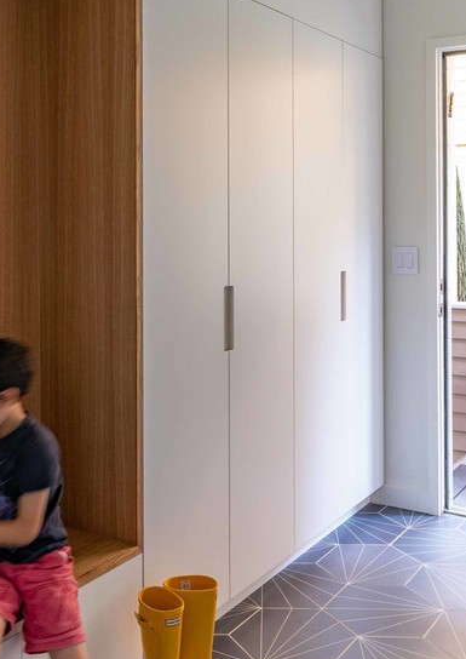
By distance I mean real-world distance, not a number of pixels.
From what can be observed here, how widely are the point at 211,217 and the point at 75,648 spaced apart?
1.34 m

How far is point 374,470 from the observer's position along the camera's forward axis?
415cm

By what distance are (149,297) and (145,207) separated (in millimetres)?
253

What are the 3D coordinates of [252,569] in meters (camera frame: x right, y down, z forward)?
(0.07, 0.85, 3.11)

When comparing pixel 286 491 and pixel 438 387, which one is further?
pixel 438 387

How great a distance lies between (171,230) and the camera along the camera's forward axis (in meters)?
2.57

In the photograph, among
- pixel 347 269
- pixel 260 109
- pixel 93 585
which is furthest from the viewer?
pixel 347 269

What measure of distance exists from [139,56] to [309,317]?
137 cm

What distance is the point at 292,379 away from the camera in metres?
3.33

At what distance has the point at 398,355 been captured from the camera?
13.7 ft

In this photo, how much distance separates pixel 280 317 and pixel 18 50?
4.29 ft

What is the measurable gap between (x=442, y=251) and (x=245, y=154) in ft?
4.91

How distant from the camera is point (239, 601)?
3.10 metres

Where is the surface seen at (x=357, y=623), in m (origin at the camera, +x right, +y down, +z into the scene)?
(0.42, 0.99, 2.97)

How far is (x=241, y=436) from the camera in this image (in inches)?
117

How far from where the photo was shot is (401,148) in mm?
4088

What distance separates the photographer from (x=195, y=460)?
274cm

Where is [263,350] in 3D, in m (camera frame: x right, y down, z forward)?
(0.11, 0.07, 3.10)

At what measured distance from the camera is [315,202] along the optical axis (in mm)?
3472

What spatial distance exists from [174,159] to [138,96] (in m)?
0.24

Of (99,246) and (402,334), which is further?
(402,334)

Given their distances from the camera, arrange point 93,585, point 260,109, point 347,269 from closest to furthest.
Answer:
point 93,585 < point 260,109 < point 347,269

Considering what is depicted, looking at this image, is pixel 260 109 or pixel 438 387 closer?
pixel 260 109
